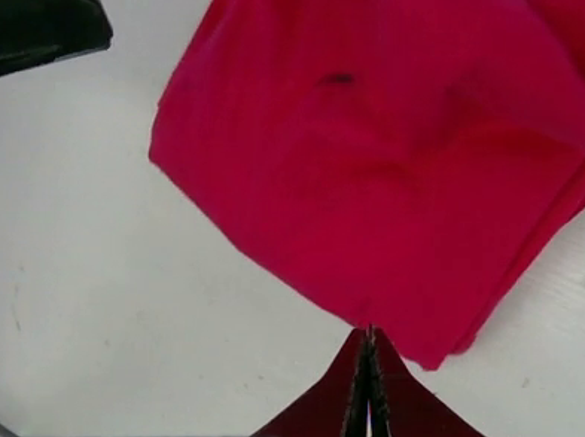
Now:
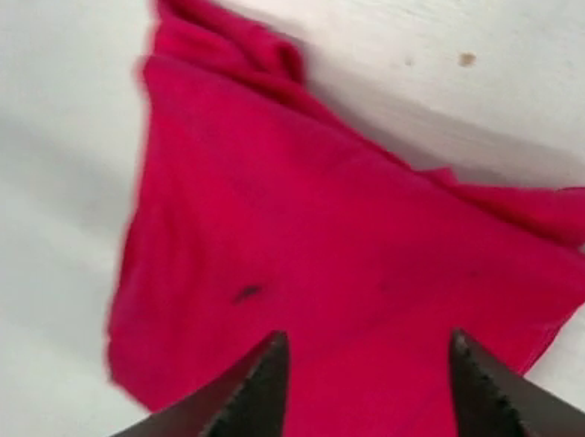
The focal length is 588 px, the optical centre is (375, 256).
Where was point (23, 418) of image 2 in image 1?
[57, 329]
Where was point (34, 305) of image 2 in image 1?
[82, 199]
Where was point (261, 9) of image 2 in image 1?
out of view
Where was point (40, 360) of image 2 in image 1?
[83, 260]
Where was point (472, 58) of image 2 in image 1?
out of view
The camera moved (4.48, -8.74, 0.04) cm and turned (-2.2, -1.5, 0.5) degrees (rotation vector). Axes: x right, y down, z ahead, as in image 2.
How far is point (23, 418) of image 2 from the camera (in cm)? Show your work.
Same point in image 1: (57, 329)
Lens distortion: small
Corrected for the turn = (57, 329) rotated by (2.2, 1.5, -0.5) degrees = (78, 308)
Shift in y = 308 − 418 = -110 px
Pixels from centre = 308 − 256 = 52 px
Depth = (focal length × move down − pixels from centre × move ahead) ÷ shift = (588 × (-8.74) − 52 × 0.04) ÷ (-110) = (-5139.12 − 2.08) ÷ (-110) = -5141.2 ÷ (-110) = 46.7 cm
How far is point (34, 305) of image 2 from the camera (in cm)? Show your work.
Same point in image 1: (82, 199)
Lens distortion: small
Corrected for the turn = (82, 199) rotated by (2.2, 1.5, -0.5) degrees = (99, 179)
Shift in y = 179 − 305 = -126 px
Pixels from centre = 179 − 256 = -77 px
Depth = (focal length × move down − pixels from centre × move ahead) ÷ shift = (588 × (-8.74) − (-77) × 0.04) ÷ (-126) = (-5139.12 − (-3.08)) ÷ (-126) = -5136.04 ÷ (-126) = 40.8 cm
